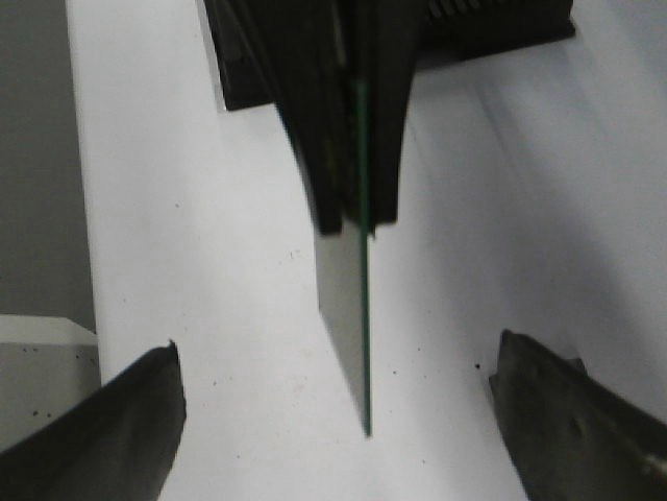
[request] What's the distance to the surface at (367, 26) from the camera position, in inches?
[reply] 3.7
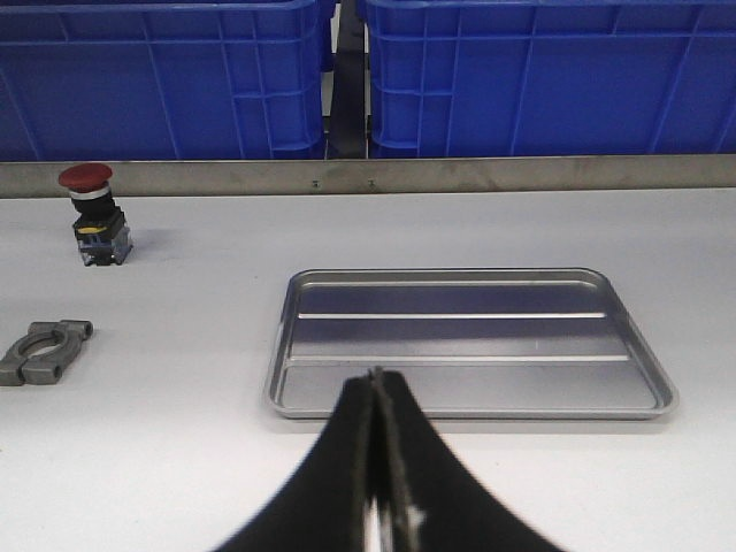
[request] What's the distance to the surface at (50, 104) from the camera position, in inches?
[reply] 20.0
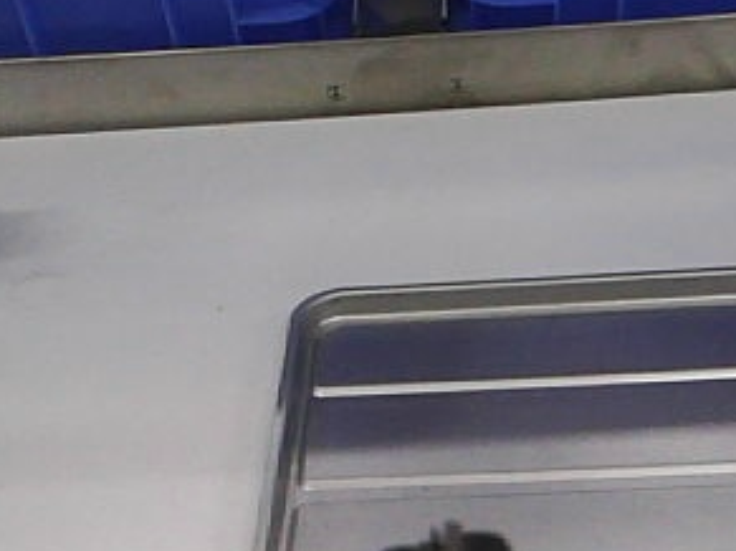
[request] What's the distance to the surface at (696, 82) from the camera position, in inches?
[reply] 21.2
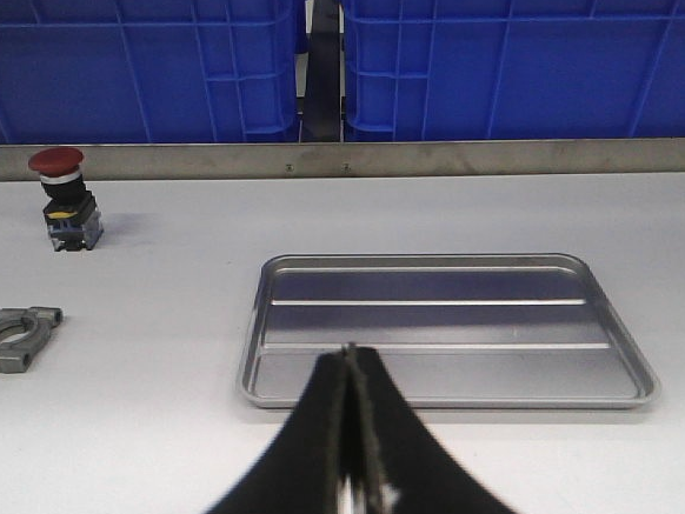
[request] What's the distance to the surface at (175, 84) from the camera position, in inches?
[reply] 19.9
